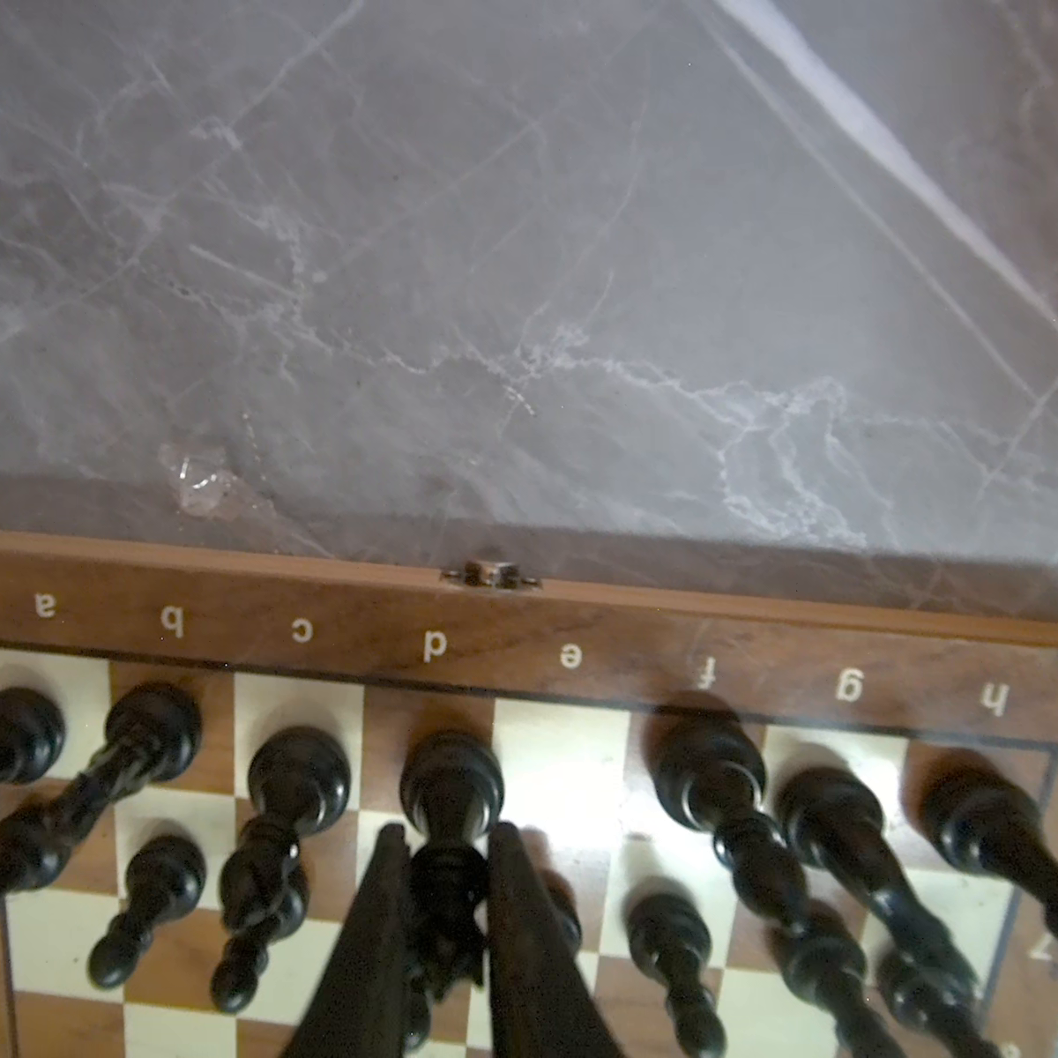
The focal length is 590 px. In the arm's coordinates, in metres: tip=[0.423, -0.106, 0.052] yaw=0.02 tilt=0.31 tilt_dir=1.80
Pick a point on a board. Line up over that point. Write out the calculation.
Board: pixel (386, 655)
Where the gripper would land: (446, 862)
Gap right in the picture ≈ -0.013 m
Gap up in the picture ≈ 0.023 m
Picture right, in the arm's axes = (cos(yaw), sin(yaw)) = (cos(0.02), sin(0.02)) = (1.000, 0.020)
Picture up, in the arm's axes = (-sin(yaw), cos(yaw)) = (-0.020, 1.000)
Move = gap right * picture right + gap up * picture up = -0.013 * (1.000, 0.020) + 0.023 * (-0.020, 1.000) = (-0.013, 0.023) m
Goal = tip + move = (0.423, -0.106) + (-0.013, 0.023) = (0.410, -0.083) m
Length of the move = sqrt((-0.013)^2 + 0.023^2) = 0.026 m
Lined up before the move (within 0.02 m)? 0.026 >= 0.02, so no
